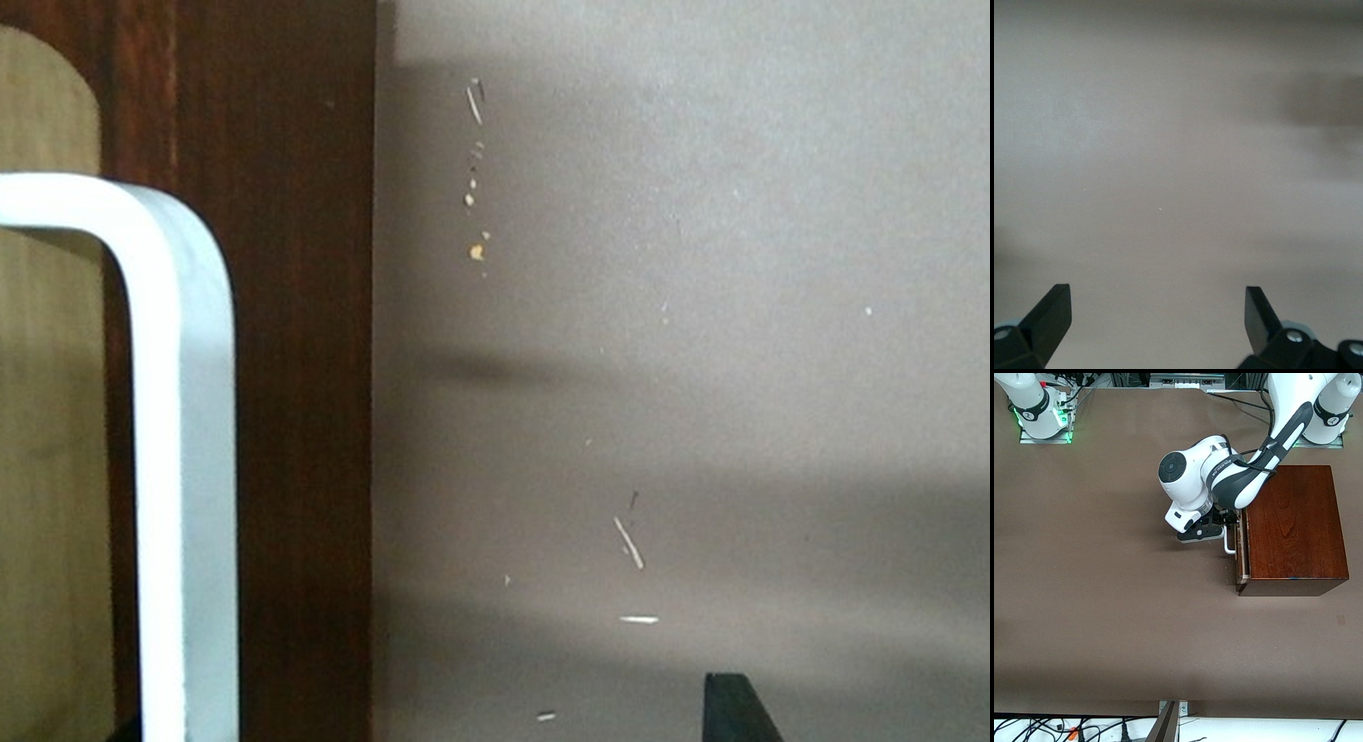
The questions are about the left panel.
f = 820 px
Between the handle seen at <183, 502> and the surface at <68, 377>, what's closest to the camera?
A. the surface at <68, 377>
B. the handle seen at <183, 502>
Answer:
B
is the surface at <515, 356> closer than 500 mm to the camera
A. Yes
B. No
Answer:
A
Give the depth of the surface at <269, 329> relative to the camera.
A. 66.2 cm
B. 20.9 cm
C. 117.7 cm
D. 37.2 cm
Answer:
B
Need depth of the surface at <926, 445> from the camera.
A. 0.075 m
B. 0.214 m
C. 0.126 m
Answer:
B
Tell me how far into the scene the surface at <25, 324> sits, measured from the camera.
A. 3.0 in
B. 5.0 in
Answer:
B
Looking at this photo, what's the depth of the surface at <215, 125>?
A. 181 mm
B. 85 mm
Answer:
A
